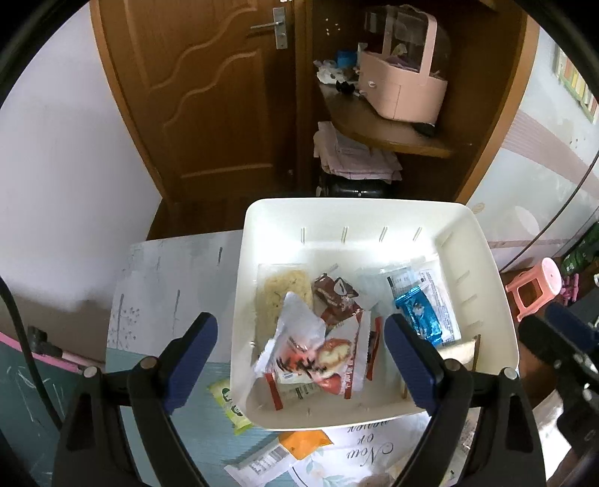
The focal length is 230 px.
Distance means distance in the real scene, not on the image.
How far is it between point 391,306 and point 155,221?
4.292 ft

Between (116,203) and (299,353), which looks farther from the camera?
(116,203)

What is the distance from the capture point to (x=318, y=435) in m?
0.190

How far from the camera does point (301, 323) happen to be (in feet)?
0.655

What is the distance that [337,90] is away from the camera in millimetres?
578

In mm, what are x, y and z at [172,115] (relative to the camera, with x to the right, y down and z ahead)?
(-583, -640, 808)

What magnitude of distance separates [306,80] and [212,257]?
819 millimetres

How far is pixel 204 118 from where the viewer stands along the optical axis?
86.1cm

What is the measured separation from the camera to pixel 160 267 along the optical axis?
320 millimetres

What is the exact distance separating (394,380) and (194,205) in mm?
1358

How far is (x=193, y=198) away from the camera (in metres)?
1.283

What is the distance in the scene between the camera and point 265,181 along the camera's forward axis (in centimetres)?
122.3

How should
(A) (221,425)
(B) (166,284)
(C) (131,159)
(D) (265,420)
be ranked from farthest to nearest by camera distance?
(C) (131,159)
(B) (166,284)
(A) (221,425)
(D) (265,420)

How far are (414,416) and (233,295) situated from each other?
0.940ft

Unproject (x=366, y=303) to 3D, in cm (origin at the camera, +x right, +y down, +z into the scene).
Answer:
(8.1, 5.8, 26.1)

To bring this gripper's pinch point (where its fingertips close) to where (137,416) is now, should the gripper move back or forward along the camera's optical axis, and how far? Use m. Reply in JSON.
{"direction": "back", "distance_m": 0.089}

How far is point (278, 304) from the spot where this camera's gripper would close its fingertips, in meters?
0.132

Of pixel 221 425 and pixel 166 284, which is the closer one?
pixel 221 425

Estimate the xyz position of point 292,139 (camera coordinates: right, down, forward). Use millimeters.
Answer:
(-24, -554, 1017)

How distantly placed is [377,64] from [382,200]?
0.425 meters

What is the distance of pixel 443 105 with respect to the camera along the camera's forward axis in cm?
40.7

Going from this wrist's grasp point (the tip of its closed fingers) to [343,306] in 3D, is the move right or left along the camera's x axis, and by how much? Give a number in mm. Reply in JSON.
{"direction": "right", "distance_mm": 54}

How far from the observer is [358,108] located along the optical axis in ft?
1.658

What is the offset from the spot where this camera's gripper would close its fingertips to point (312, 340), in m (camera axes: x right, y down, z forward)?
(0.012, 0.041, 0.060)

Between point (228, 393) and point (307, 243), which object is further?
point (307, 243)

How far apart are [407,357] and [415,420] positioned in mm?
225

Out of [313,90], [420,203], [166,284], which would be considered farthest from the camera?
[313,90]
